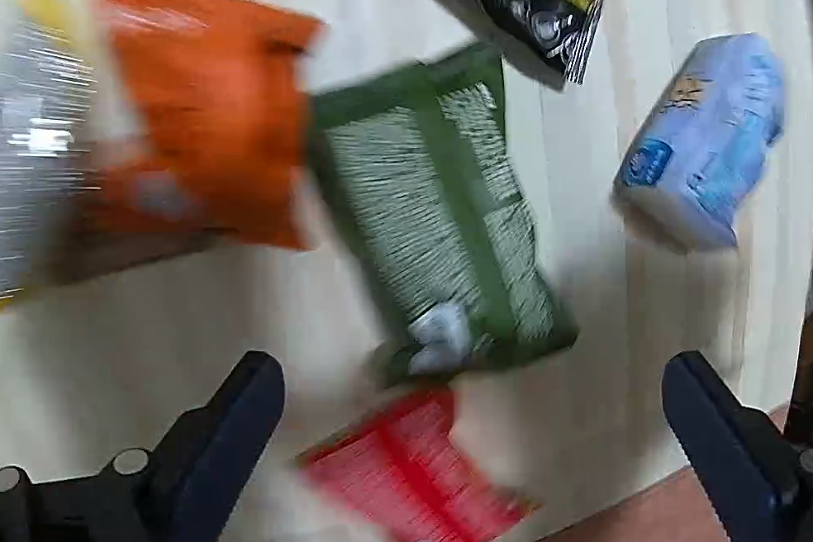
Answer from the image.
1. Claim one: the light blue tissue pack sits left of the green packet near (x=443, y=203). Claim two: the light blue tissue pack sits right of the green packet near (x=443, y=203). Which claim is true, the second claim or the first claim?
the second claim
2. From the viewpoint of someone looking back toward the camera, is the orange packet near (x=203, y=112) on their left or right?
right
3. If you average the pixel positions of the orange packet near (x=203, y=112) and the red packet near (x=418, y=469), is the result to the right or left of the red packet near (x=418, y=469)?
left
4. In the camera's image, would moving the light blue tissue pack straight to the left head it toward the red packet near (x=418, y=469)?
yes
